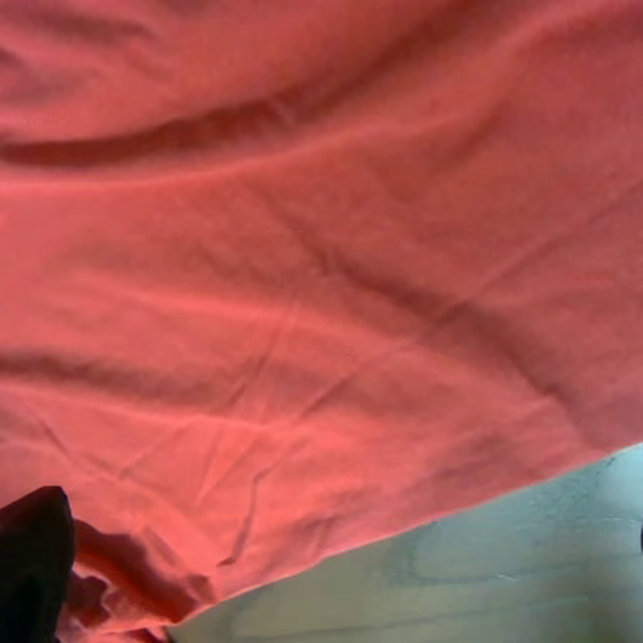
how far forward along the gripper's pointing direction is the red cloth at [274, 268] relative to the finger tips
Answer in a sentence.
Measured along the approach axis, the fingertips are short of the red cloth at [274, 268] by 13 centimeters.

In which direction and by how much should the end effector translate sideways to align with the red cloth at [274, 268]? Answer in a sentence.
The left-right offset of the red cloth at [274, 268] with respect to the end effector is 3 centimeters to the left.

